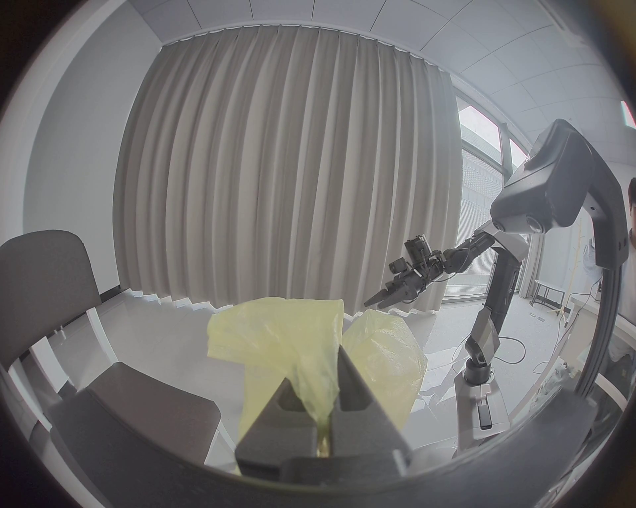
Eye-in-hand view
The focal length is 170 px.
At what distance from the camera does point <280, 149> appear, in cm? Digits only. 115.3
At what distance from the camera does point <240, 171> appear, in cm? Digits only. 113.3
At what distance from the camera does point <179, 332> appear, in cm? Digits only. 97.5
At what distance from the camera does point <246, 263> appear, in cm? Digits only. 133.3
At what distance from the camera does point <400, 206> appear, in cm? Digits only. 138.2
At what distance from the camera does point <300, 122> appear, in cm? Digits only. 110.1
